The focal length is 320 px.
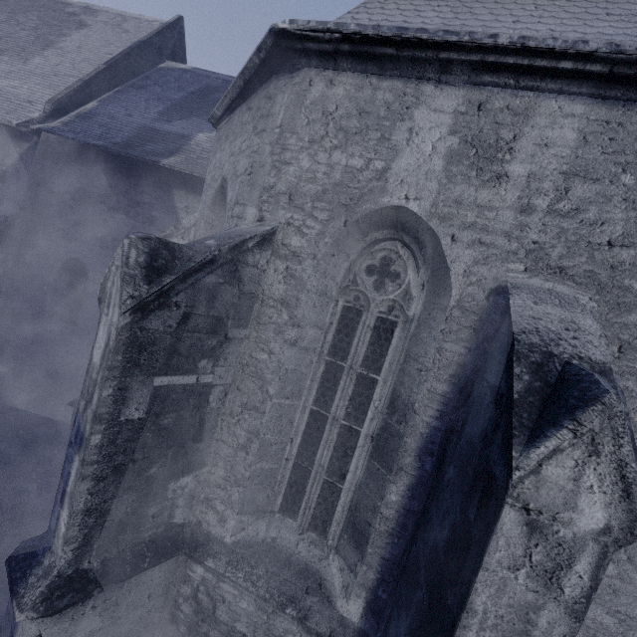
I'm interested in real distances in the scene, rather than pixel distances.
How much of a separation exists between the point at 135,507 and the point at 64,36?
1568cm

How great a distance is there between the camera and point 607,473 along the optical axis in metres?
1.54

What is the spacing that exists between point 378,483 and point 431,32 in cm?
405

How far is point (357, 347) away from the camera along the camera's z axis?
3359mm

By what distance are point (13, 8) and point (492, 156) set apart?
738 inches

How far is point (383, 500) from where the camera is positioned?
3.03 m

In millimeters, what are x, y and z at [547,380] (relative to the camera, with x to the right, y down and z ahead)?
(1402, 380, 1946)

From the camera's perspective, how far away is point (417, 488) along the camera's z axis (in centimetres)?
294

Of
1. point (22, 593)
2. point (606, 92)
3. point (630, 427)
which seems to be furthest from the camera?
point (22, 593)

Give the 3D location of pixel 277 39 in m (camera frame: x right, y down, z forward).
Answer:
(-0.40, -2.71, 3.09)

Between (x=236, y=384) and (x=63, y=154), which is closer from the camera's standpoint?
(x=236, y=384)

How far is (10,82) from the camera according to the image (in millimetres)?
9336

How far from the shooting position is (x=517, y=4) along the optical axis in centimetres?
340

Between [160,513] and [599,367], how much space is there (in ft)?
13.1

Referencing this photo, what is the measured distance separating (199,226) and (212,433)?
3.18m

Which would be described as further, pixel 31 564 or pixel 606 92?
pixel 31 564

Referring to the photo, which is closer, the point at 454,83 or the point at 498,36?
the point at 498,36

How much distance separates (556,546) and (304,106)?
12.8 feet

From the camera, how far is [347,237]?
3168 millimetres

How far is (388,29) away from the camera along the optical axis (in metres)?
2.76

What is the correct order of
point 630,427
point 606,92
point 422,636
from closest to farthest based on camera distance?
point 630,427 < point 422,636 < point 606,92

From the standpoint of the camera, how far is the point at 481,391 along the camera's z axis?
2.55 meters

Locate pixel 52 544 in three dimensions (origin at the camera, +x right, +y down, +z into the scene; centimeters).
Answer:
(-238, 202, 285)
